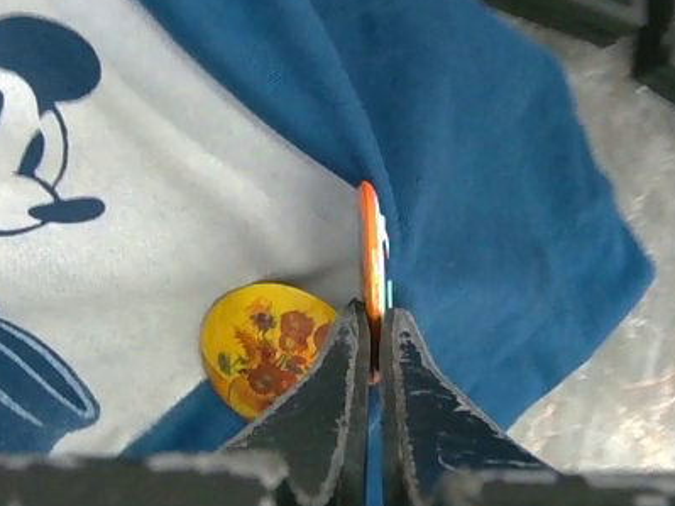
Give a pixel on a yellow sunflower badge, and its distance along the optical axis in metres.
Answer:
(268, 341), 0.189 metres

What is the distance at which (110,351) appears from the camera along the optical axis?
0.625 feet

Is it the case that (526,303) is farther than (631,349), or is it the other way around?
(631,349)

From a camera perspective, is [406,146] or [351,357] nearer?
[351,357]

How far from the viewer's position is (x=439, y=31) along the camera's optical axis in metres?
0.243

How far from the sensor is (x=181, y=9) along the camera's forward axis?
0.652 feet

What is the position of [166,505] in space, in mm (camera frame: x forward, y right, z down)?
(33, -7, 11)

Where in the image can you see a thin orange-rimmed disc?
[371, 251]

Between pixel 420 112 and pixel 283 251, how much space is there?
0.066 m

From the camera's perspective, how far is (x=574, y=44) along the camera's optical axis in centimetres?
30.6

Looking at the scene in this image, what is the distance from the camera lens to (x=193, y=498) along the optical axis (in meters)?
0.033

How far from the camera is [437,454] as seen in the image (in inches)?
3.06

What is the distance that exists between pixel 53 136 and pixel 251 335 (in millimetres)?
71

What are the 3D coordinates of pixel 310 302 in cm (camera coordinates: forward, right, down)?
(19.2, -0.7, 1.3)

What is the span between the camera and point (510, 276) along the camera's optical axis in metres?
0.252

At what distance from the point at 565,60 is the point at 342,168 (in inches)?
5.72

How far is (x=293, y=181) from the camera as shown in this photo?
0.208 metres

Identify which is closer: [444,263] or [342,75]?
[342,75]

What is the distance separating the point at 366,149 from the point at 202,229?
0.165 ft
